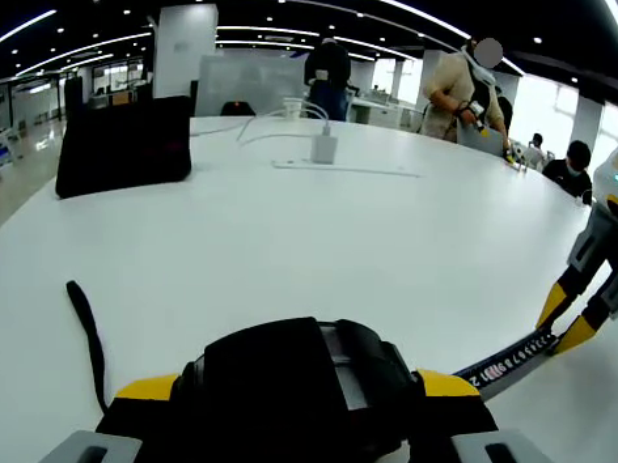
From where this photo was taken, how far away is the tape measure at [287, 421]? 5.7 cm
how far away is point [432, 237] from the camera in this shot 32.8 cm
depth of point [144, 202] 32.1 cm
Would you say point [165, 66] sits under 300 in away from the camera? Yes
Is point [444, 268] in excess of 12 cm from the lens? Yes
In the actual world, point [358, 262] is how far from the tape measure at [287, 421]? 21.3 cm
